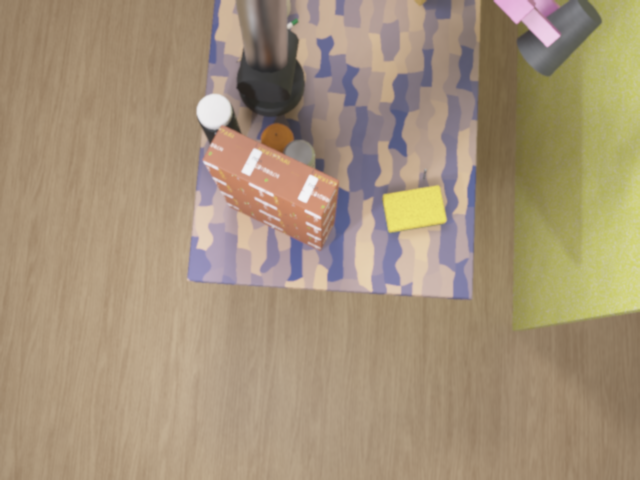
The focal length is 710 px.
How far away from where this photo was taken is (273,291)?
1.931 metres

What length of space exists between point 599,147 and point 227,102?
72.8 cm

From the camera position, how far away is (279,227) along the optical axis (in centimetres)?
124.5

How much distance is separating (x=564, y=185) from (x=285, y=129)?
2.218 feet

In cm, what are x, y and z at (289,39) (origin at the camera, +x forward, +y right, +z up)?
(121.2, -5.2, 34.4)

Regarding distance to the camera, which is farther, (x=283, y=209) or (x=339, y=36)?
(x=339, y=36)

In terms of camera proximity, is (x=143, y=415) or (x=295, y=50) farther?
(x=143, y=415)

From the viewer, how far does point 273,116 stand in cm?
131.9

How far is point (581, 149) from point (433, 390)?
760mm

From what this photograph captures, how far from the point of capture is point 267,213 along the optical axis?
3.824 feet

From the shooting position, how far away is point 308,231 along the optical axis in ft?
3.752

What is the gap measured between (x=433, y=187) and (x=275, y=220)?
298 millimetres

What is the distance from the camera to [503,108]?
79.63 inches

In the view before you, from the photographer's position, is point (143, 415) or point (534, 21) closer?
point (534, 21)

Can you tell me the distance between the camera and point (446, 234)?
128.8cm

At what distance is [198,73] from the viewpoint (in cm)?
204.0

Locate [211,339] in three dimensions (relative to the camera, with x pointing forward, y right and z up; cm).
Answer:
(190.8, -29.3, -26.9)

